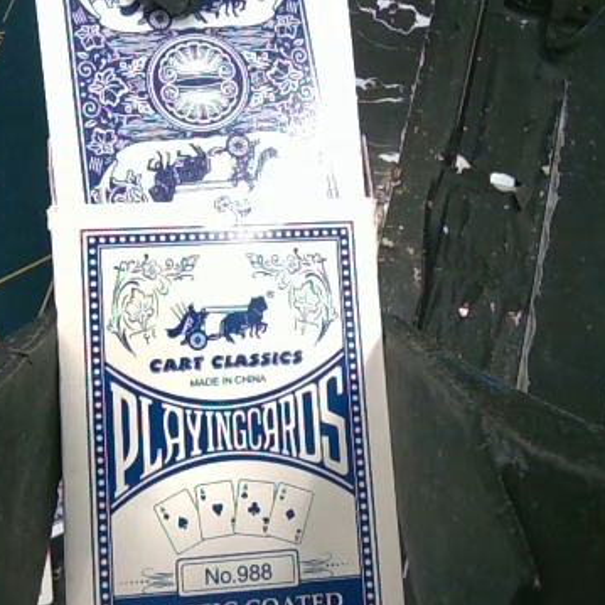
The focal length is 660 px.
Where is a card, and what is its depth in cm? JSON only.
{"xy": [216, 503], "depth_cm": 12.3}
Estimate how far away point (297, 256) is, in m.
0.132
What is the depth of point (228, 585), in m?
0.123
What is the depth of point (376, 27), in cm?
44.9
